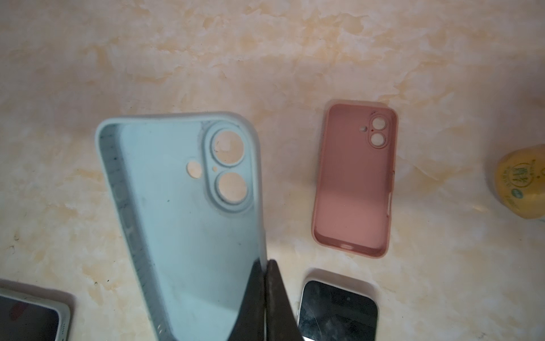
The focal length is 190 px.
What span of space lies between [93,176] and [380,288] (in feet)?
1.216

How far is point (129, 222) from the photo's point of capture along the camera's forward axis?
10.1cm

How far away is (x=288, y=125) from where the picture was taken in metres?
0.232

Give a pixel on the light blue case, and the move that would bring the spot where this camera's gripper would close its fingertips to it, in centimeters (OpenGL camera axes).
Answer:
(183, 221), offset (-4.3, 2.3, -0.2)

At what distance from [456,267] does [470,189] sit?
74mm

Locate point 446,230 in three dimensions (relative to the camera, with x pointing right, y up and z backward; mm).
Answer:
(181, -62, -190)

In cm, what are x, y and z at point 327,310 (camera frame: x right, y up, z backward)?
(6.1, -13.2, -18.5)

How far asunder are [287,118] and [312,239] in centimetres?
13.3

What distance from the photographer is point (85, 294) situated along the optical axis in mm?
233

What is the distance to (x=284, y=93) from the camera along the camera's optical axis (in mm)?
242

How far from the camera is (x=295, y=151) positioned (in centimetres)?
22.6

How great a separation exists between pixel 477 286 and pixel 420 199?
84 millimetres

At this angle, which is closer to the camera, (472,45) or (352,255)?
(352,255)

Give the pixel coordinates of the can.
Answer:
[521,183]

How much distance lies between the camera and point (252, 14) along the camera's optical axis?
27.1cm

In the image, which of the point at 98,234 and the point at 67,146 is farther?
the point at 67,146

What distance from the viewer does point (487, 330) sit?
6.78 inches

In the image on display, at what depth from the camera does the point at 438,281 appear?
18.4cm
